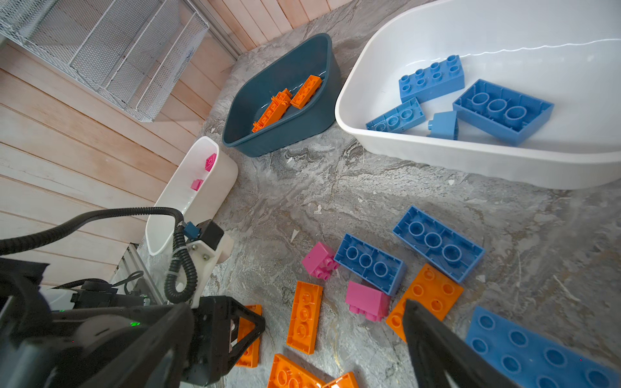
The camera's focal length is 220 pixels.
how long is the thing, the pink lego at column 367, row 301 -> Approx. 3.9 cm.
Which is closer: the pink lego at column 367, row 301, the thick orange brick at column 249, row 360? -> The pink lego.
